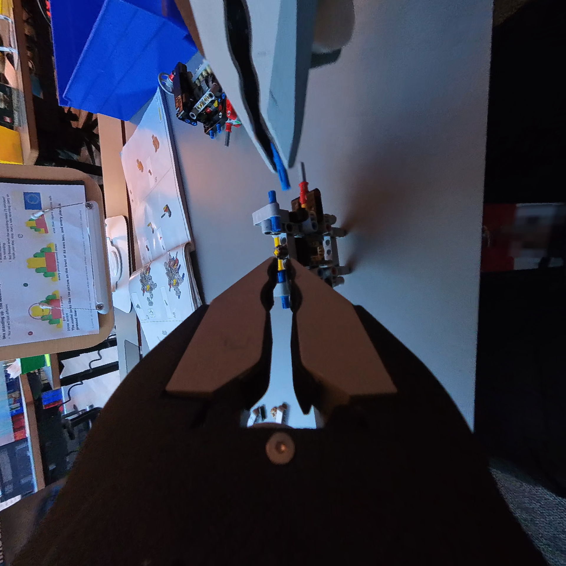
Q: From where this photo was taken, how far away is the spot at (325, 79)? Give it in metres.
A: About 0.206 metres
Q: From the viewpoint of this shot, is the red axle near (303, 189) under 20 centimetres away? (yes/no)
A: Yes
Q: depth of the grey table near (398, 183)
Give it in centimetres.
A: About 17.6 centimetres
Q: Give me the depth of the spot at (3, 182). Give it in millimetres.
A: About 413 millimetres
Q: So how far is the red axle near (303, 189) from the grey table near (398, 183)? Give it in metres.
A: About 0.074 metres
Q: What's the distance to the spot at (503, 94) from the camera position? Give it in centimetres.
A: About 18.9 centimetres
